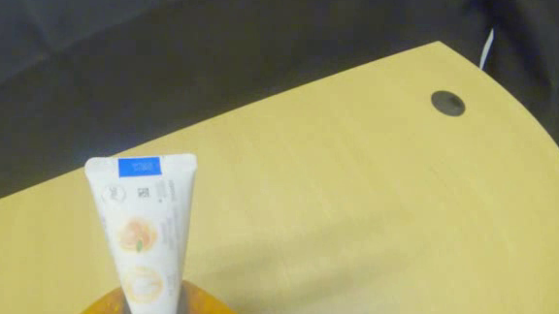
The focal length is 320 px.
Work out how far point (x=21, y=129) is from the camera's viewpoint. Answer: 48.9 centimeters.
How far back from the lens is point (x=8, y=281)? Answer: 29.4 centimeters.
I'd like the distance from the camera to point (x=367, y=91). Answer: 50.4 centimeters.
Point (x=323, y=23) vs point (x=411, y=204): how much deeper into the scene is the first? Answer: 17.9 centimeters.
